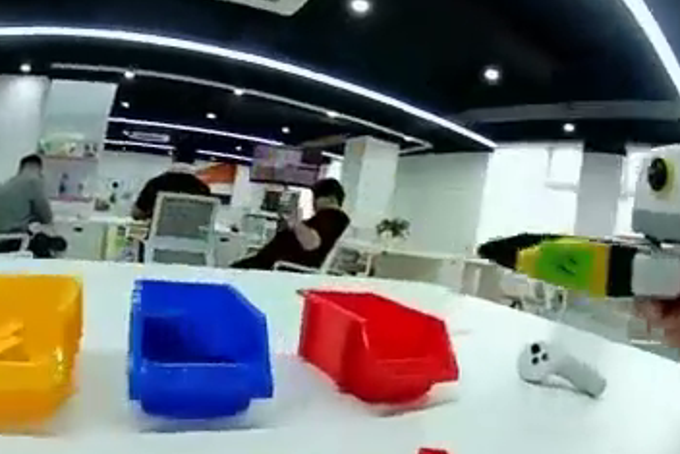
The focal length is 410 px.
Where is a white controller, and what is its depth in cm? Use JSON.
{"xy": [545, 364], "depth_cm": 49.5}
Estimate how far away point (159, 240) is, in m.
2.46
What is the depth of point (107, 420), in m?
0.27
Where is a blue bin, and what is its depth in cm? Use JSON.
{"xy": [188, 321], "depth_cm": 42.3}
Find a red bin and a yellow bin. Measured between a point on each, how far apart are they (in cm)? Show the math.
Red bin: at (342, 346), depth ≈ 41.7 cm
Yellow bin: at (22, 317), depth ≈ 32.5 cm
Gap in the image plane ≈ 32.6 cm
Depth gap = 41.7 - 32.5 = 9.2 cm
Total distance = sqrt(gap in the image plane^2 + depth gap^2) = sqrt(32.6^2 + 9.2^2) = 33.9 cm
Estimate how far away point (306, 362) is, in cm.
47.1
